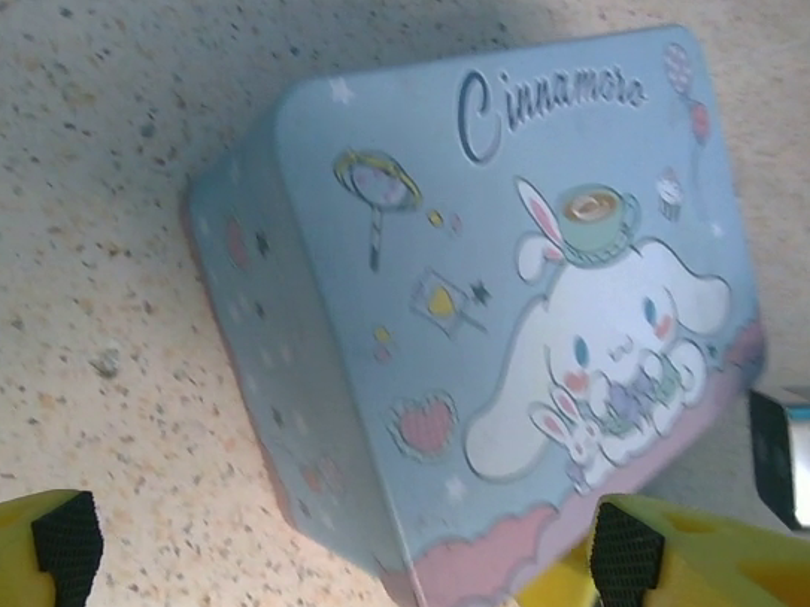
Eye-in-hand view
(1) Quick check: the pastel cartoon box wider than 80 mm?
Solution: Yes.
(2) What's the real length of the pastel cartoon box, longest dimension, in millimetres? A rough figure will do.
Solution: 180
(3) Estimate how far from the lens the pastel cartoon box is. (Unit: millimetres) A rough figure will do.
Solution: 139
